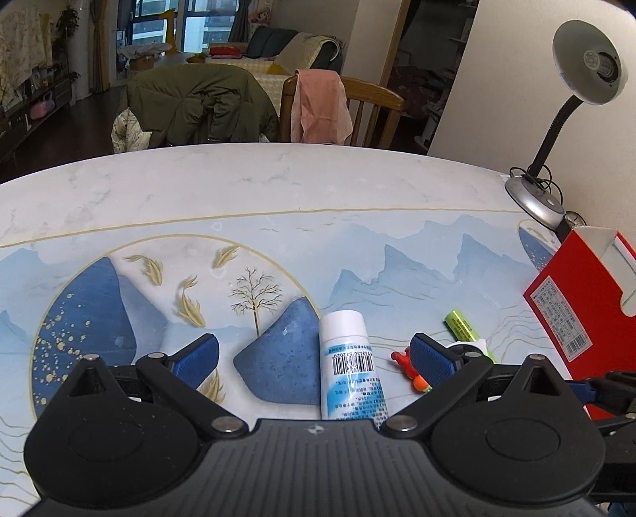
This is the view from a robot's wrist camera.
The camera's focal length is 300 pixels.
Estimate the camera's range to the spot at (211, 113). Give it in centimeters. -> About 90.9 centimeters.
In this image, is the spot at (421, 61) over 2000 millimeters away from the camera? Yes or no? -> Yes.
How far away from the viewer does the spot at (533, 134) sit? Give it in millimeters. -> About 640 millimeters.
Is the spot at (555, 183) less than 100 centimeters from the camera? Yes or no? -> Yes.
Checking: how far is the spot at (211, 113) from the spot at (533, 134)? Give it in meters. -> About 1.055 meters.
